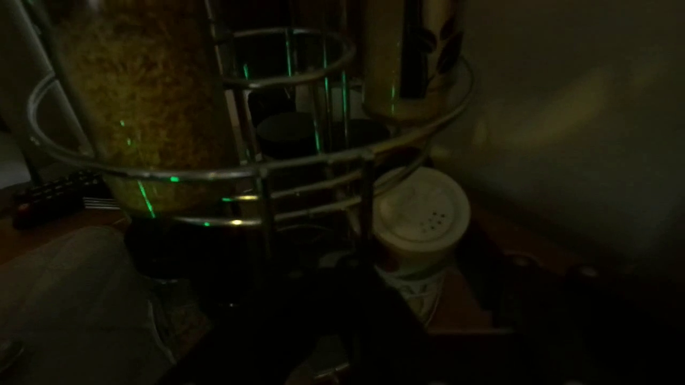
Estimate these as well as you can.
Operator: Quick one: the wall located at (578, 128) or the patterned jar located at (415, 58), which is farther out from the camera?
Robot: the wall
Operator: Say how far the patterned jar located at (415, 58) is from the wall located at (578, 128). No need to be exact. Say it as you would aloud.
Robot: eighteen centimetres
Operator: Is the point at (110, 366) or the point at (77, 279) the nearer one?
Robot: the point at (110, 366)
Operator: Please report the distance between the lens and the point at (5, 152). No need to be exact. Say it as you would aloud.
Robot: one hundred twenty-two centimetres
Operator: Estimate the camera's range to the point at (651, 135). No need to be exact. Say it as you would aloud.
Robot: twenty-five centimetres
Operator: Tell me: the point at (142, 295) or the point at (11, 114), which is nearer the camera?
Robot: the point at (142, 295)
